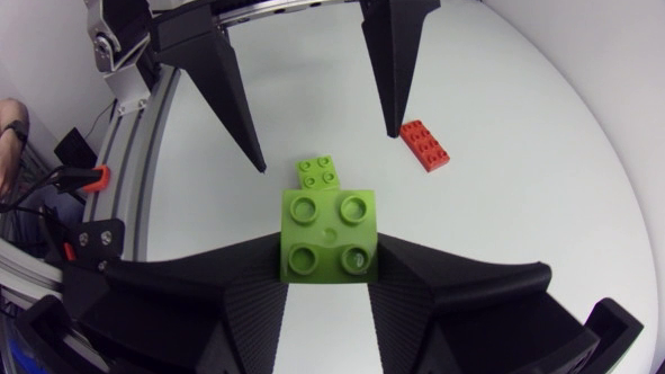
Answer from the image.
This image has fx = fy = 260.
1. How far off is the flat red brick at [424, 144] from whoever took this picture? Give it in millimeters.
265mm
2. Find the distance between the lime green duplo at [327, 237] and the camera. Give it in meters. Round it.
0.08m
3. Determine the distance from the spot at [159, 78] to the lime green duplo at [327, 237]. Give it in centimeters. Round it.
36cm
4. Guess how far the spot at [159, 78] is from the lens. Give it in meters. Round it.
0.28m
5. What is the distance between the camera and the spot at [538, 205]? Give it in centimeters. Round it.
25cm
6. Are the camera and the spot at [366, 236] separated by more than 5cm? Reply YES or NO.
YES
